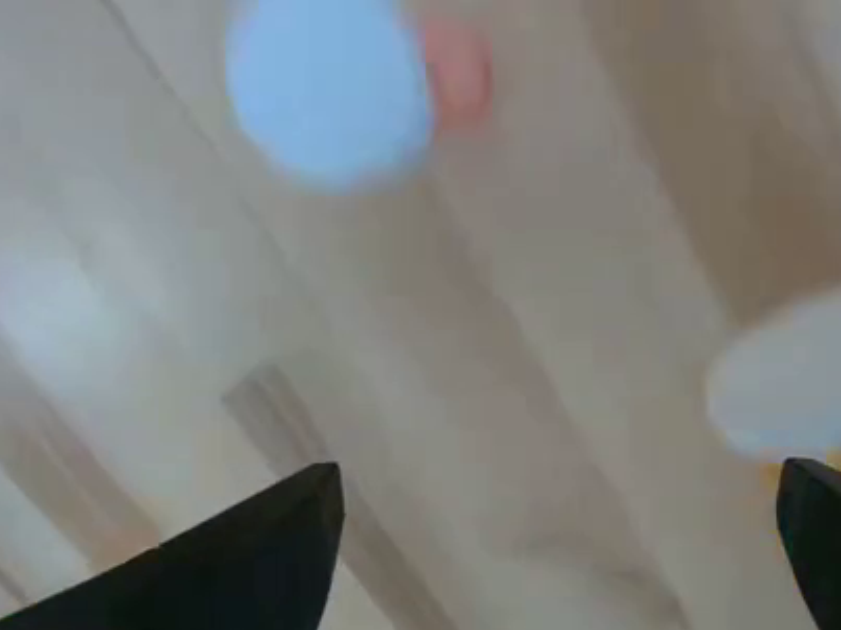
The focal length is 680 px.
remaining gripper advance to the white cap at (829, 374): 3.8 cm
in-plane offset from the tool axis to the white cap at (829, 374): 6.0 cm right; 0.5 cm up
